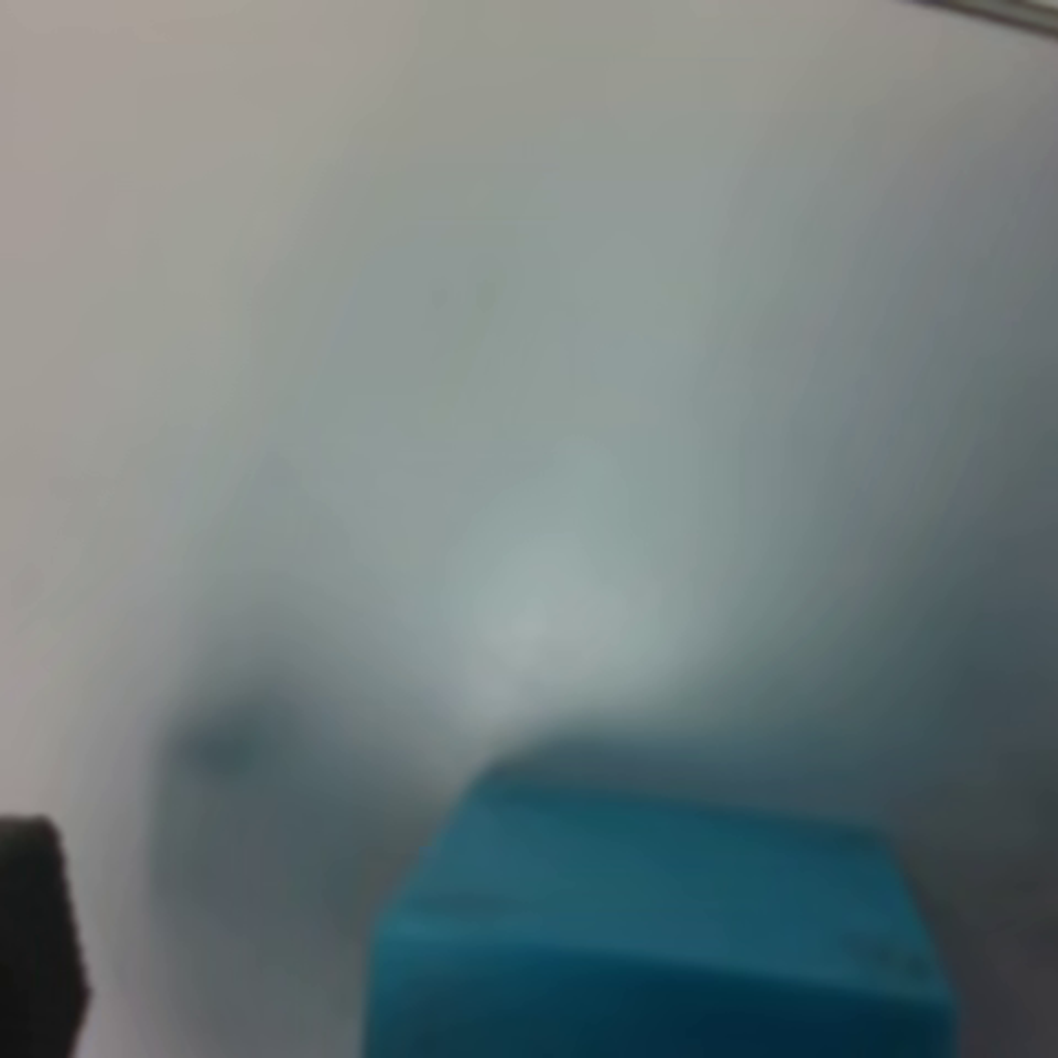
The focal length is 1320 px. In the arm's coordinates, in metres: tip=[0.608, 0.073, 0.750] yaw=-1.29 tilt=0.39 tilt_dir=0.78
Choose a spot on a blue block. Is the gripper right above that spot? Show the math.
Blue block: pixel (662, 926)
Spot straight below the gripper: (606, 878)
Error right in the image: about 0.006 m
Error up in the image: about -0.001 m
Image right, in the arm's axes = (cos(yaw), sin(yaw)) = (cos(-1.29), sin(-1.29)) = (0.277, -0.961)
Image up, in the arm's axes = (-sin(yaw), cos(yaw)) = (0.961, 0.277)
Move = error right * image right + error up * image up = 0.006 * (0.277, -0.961) + (-0.001) * (0.961, 0.277) = (0.001, -0.006) m
Target = tip + move = (0.608, 0.073) + (0.001, -0.006) = (0.609, 0.067) m
Distance to move = sqrt(0.001^2 + (-0.006)^2) = 0.006 m
Lined up (within 0.02 m)? 0.006 < 0.02, so yes
